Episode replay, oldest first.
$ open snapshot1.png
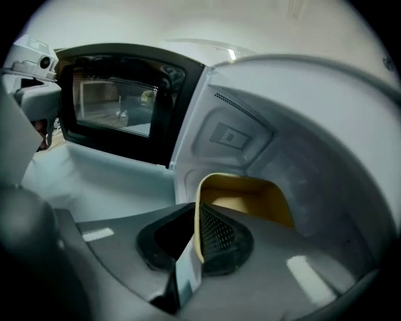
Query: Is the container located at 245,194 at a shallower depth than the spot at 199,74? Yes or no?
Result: no
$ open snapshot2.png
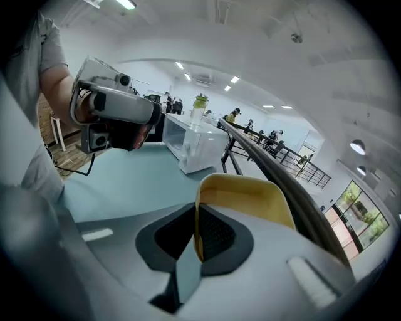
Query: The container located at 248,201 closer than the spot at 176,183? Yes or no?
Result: yes
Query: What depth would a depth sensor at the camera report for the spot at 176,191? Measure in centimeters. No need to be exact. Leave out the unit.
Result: 42
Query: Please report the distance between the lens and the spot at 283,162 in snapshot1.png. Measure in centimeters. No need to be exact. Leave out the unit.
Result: 25
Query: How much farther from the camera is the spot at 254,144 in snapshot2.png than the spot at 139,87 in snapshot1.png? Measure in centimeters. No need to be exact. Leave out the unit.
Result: 42
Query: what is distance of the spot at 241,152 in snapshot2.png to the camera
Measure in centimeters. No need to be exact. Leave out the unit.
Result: 282
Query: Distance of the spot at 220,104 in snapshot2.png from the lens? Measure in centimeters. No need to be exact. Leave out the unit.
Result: 548
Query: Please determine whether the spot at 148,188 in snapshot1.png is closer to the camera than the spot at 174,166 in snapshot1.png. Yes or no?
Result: yes
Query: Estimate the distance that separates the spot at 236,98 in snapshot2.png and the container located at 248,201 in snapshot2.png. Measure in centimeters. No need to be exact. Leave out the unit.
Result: 680
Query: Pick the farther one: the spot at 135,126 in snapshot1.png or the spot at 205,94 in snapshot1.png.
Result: spot at 135,126 in snapshot1.png
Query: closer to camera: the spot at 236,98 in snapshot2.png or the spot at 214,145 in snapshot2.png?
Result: spot at 214,145 in snapshot2.png
